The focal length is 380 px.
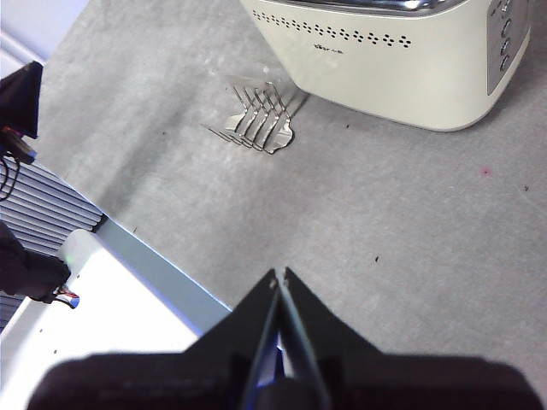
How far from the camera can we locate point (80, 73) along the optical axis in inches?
31.14

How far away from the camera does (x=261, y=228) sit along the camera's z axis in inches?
18.32

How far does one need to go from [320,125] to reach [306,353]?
421 millimetres

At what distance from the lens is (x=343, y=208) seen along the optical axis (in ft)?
1.40

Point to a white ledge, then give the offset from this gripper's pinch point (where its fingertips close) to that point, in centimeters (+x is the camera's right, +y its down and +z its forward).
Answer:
(112, 299), offset (-23.3, 10.3, 41.2)

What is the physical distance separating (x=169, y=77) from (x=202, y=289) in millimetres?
377

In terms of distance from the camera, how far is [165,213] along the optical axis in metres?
0.55

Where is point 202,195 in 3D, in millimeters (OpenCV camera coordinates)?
(-106, -12, 526)

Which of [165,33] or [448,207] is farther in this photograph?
[165,33]

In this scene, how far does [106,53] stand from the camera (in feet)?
2.54

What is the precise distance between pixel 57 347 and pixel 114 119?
1.239ft

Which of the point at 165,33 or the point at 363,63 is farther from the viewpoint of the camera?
the point at 165,33

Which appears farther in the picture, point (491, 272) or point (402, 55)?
point (491, 272)

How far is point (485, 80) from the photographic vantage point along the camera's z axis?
332 mm

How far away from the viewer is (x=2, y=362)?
0.59 m

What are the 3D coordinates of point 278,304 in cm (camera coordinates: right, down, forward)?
(-0.1, 2.8, 10.9)

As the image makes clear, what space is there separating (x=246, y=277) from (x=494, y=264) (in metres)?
0.26

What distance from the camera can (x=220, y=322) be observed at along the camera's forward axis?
0.09m

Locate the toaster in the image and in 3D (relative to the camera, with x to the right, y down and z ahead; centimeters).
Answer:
(402, 60), at (9.8, -11.6, 31.3)
